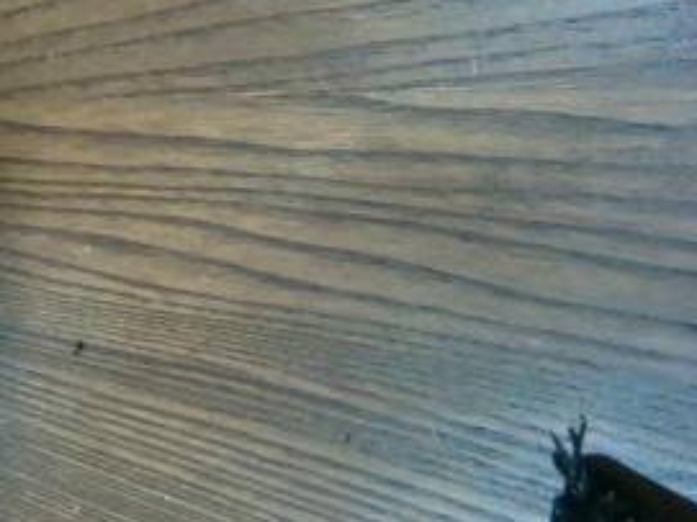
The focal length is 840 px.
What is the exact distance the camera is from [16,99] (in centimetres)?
22.9

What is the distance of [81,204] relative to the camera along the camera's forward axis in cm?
22.8

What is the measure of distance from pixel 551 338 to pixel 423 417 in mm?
36

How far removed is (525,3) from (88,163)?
121 millimetres

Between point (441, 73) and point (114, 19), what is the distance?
3.44 inches

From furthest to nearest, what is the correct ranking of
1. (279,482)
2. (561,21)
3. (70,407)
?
(70,407)
(279,482)
(561,21)

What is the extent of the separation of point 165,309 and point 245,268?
0.03m

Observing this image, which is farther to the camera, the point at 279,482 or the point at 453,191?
the point at 279,482

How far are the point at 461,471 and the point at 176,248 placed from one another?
0.09m

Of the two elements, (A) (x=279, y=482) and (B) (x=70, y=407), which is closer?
(A) (x=279, y=482)

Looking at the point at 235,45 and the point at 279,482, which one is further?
the point at 279,482

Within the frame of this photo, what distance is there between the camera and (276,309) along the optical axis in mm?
208

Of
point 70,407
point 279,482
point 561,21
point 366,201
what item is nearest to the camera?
point 561,21

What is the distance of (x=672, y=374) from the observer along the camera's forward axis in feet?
0.57

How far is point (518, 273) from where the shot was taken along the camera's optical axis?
0.18 m

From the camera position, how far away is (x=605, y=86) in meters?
0.16

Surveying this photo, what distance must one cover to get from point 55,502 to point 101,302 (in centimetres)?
8.1

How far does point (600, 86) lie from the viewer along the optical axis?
163 mm

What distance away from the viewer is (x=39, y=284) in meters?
0.24

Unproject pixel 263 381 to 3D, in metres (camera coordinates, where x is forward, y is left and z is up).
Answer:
(0.216, 0.022, -0.031)

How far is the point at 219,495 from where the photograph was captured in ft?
0.77

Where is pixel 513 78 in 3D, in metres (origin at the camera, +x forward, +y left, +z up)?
(0.169, -0.031, 0.035)

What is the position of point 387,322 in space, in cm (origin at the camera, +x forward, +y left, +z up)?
(19.6, -0.8, -1.4)
